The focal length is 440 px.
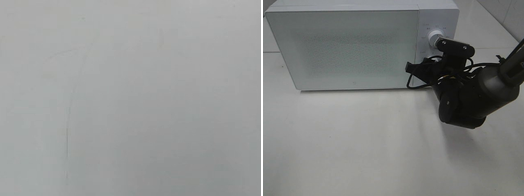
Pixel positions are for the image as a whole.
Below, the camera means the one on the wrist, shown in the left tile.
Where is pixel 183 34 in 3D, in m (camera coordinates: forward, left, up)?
(0.488, -0.059, 0.071)

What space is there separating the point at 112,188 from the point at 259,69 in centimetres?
19.7

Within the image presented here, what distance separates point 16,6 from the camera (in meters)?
0.51

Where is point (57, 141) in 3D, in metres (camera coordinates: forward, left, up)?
(0.409, 0.067, -0.040)

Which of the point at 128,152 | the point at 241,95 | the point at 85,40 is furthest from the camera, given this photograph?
the point at 85,40

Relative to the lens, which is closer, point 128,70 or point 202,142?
point 202,142

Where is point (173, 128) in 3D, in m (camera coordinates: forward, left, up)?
(0.419, -0.040, -0.028)

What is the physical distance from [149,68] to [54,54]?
0.10 metres

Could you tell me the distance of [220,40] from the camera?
48.3cm

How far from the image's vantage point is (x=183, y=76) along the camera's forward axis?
45.4 cm

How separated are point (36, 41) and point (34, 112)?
0.308 ft

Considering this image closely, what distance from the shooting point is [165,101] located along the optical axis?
436 millimetres

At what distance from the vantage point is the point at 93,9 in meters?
0.51

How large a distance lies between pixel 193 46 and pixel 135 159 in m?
0.15

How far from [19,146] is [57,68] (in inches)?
3.72

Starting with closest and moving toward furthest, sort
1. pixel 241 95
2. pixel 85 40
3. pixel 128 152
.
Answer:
pixel 128 152 → pixel 241 95 → pixel 85 40

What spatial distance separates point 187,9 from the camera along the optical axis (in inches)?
20.08

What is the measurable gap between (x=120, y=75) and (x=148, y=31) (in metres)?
0.07

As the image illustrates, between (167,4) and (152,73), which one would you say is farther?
(167,4)

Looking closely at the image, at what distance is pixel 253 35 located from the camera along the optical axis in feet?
1.60

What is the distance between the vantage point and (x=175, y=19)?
502 millimetres

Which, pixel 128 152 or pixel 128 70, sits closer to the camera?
pixel 128 152

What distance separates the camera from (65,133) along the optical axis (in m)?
0.41
